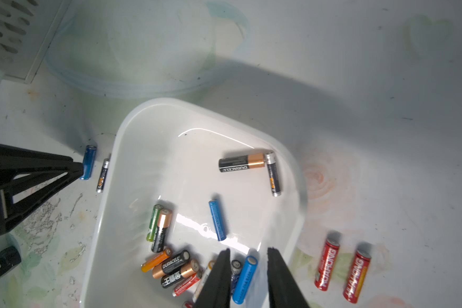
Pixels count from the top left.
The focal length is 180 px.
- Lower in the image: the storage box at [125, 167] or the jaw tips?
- the jaw tips
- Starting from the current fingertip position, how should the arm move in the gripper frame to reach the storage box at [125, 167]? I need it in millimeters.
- 110 mm left, then 4 mm up, then 78 mm forward
